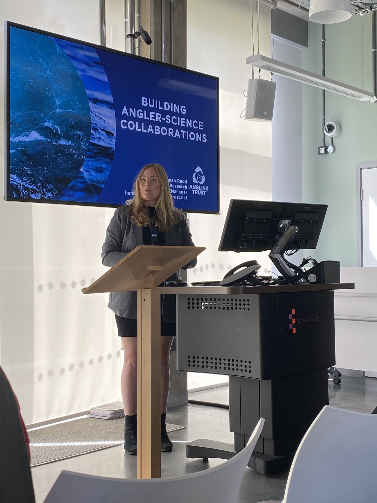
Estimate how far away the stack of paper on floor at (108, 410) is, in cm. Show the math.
Opposite edges: (88, 415), (123, 407)
True size ≈ 24.7 cm
Size in the image = sqrt((123 - 88)^2 + (415 - 407)^2) = 36 px
Focal length ≈ 550 px
Depth = focal length * true size / size in the image = 550 * 24.7 / 36 = 377.4 cm
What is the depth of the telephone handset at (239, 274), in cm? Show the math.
Opposite edges: (220, 285), (259, 264)
True size ≈ 20.4 cm
Size in the image = sqrt((259 - 220)^2 + (285 - 264)^2) = 44 px
Depth = focal length * true size / size in the image = 550 * 20.4 / 44 = 255.0 cm
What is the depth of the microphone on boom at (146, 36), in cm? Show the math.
Opposite edges: (140, 27), (151, 44)
True size ≈ 14.1 cm
Size in the image = sqrt((151 - 140)^2 + (44 - 27)^2) = 20 px
Depth = focal length * true size / size in the image = 550 * 14.1 / 20 = 387.8 cm
